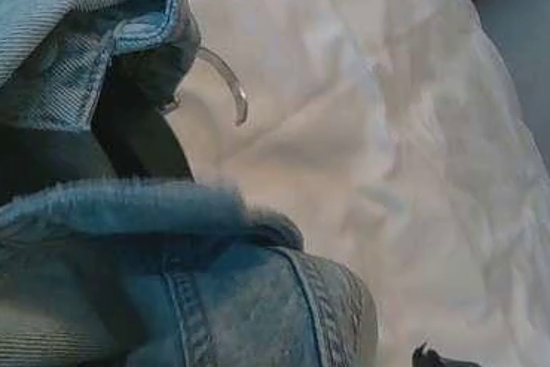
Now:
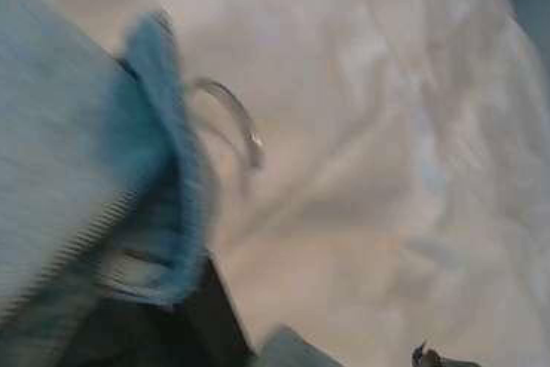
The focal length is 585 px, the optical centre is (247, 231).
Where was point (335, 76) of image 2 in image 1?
[299, 49]
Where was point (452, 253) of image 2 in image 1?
[400, 201]
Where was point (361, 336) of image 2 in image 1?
[318, 252]
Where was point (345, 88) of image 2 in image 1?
[308, 59]
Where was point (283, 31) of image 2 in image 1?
[255, 10]
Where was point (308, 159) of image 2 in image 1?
[275, 111]
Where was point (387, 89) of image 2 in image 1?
[344, 64]
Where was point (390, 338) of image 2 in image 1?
[343, 258]
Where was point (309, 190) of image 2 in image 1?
[276, 135]
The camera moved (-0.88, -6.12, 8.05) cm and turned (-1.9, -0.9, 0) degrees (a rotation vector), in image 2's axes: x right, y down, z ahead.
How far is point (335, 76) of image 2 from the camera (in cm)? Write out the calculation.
In image 1: (299, 49)
Lens distortion: small
With the camera's turn undone = (299, 49) rotated by (1.9, 0.9, 0) degrees = (309, 27)
Parallax in y = 27 − 76 = -49 px
Pixels from centre = 27 − 231 = -204 px
Depth = (focal length × move down − pixels from centre × move ahead) / parallax = (585 × (-6.12) − (-204) × 8.05) / (-49) = (-3580.2 − (-1642.2)) / (-49) = -1938 / (-49) = 39.6 cm
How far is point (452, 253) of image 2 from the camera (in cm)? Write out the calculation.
In image 1: (400, 201)
Lens distortion: small
With the camera's turn undone = (400, 201) rotated by (1.9, 0.9, 0) degrees = (410, 181)
Parallax in y = 181 − 253 = -72 px
Pixels from centre = 181 − 231 = -50 px
Depth = (focal length × move down − pixels from centre × move ahead) / parallax = (585 × (-6.12) − (-50) × 8.05) / (-72) = (-3580.2 − (-402.5)) / (-72) = -3177.7 / (-72) = 44.1 cm
